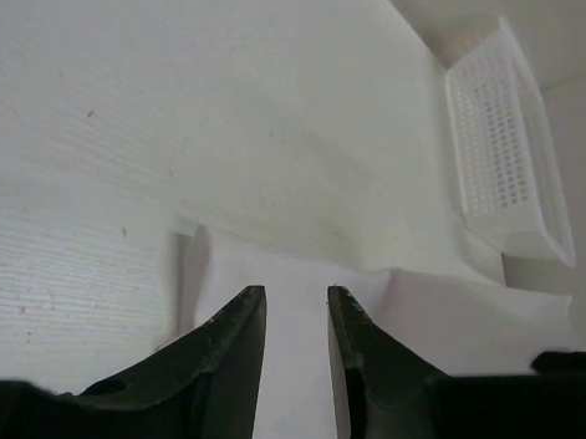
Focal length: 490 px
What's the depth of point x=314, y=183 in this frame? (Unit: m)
Roughly 0.41 m

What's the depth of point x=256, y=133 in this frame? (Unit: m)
Roughly 0.36 m

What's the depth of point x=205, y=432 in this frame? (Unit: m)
Roughly 0.07 m

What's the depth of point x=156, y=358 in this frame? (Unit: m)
Roughly 0.09 m

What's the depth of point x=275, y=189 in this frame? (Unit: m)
Roughly 0.37 m

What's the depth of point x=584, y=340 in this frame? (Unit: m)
Roughly 0.73 m

